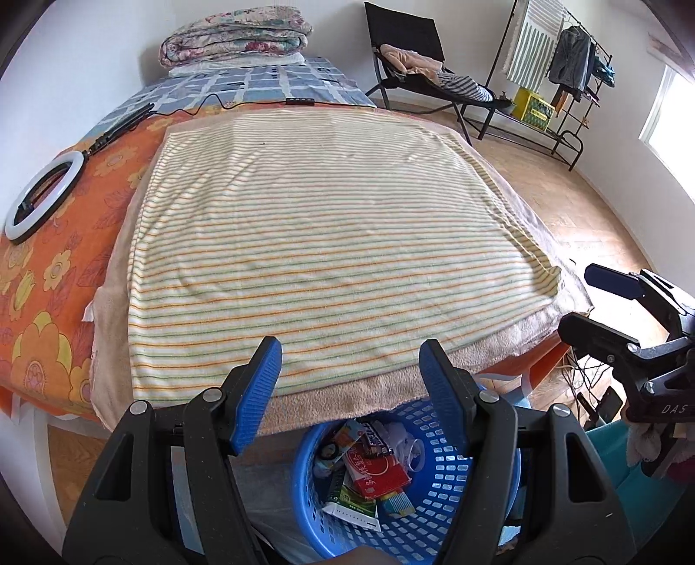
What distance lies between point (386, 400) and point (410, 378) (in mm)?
27

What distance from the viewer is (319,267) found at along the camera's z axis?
0.246 m

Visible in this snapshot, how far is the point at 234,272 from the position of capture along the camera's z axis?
8.90 inches

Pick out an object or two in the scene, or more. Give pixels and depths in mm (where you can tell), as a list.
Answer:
- blue plastic basket (451, 499)
- white ring light (41, 198)
- red packet (375, 471): 329 mm
- striped towel (329, 243): 267 mm
- green-and-white carton (354, 504): 279 mm

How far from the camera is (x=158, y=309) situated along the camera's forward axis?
189 millimetres

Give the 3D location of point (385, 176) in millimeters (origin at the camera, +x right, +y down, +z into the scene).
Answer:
(51, -137, 357)

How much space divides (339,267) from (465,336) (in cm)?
13.7

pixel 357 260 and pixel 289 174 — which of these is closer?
pixel 357 260

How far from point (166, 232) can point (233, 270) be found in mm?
102

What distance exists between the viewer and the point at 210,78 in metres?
0.765

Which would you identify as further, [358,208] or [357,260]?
[358,208]

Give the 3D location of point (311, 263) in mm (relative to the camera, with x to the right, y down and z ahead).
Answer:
(-34, -10, 247)

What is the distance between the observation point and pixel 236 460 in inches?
14.29

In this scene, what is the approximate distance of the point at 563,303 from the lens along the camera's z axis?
297 millimetres

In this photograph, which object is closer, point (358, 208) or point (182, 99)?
point (358, 208)

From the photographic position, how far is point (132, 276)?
193mm

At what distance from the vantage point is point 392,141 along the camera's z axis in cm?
43.5

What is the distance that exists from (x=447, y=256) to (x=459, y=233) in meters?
0.054
